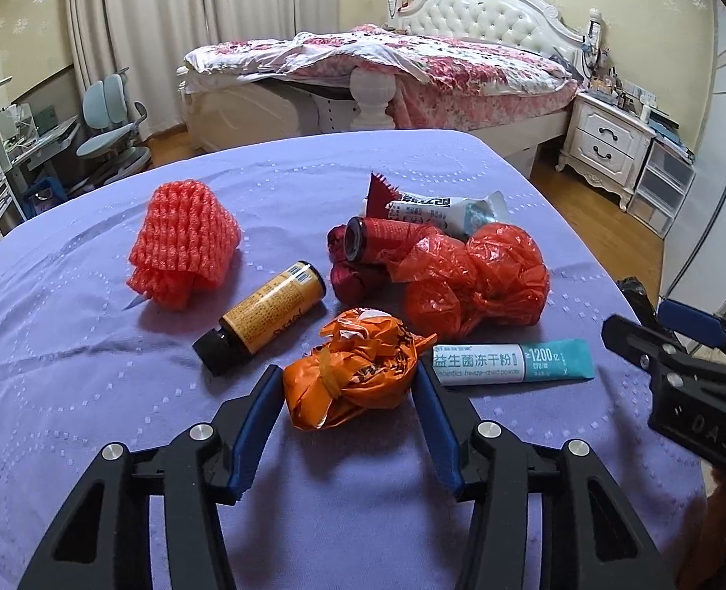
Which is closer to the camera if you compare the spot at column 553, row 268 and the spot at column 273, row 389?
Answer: spot at column 273, row 389
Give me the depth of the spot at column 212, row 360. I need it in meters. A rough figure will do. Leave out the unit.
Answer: 0.13
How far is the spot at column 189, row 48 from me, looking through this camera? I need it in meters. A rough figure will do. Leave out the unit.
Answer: 1.68
